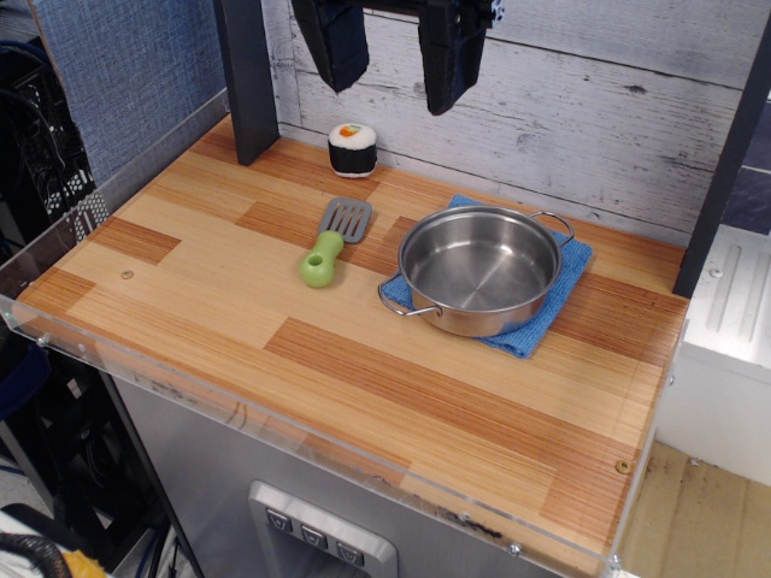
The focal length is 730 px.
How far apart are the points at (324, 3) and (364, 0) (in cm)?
2.1
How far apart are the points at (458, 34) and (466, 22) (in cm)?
0.5
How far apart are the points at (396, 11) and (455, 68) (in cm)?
3.4
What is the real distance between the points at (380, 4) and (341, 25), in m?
0.033
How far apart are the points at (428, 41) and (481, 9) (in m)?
0.024
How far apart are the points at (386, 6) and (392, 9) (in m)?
0.003
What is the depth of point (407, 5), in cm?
28.8
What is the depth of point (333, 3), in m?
0.310
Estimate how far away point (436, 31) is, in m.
0.276
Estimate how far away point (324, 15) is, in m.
0.312
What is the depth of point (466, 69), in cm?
31.0
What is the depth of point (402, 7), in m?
0.290
